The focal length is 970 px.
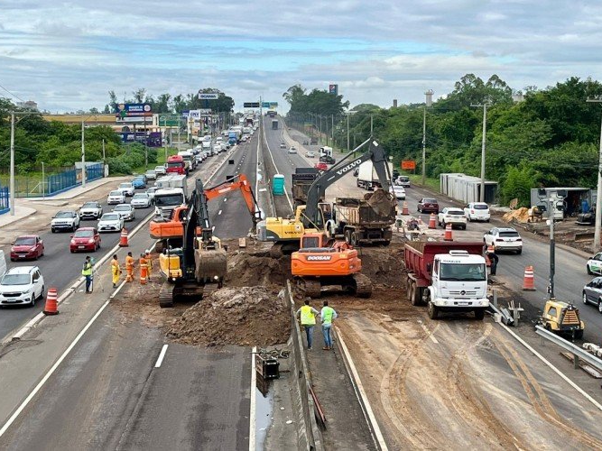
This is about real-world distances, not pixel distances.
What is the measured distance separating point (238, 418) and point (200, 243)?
17598 mm

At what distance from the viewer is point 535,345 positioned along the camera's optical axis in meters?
30.0

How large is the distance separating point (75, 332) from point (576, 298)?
65.8ft

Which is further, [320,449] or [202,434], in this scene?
[202,434]

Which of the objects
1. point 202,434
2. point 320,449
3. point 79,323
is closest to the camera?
point 320,449

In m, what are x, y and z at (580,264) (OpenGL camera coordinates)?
(14.30, -2.01, -49.38)

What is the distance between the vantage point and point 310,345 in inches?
1112

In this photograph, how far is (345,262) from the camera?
36.6m

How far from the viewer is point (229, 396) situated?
24.0m

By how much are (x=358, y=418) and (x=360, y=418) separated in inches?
1.6

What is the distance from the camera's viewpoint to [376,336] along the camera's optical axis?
101ft

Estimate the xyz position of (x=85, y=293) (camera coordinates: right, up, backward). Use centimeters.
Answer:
(-914, -289, -4109)

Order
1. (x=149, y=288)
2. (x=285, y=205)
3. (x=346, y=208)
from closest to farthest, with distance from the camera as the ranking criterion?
(x=149, y=288) → (x=346, y=208) → (x=285, y=205)

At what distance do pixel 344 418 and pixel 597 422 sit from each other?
5586mm

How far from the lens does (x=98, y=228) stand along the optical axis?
63.8 m

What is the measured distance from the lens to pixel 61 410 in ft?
74.9

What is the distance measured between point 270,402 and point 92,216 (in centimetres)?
5204

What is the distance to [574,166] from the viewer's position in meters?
78.0

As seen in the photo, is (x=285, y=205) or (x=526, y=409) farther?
(x=285, y=205)

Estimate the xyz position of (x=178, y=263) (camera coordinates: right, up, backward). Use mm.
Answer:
(-4815, -1505, -37999)

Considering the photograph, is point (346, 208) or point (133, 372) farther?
point (346, 208)

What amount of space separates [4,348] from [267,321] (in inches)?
328

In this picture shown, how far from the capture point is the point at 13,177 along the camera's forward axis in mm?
76765
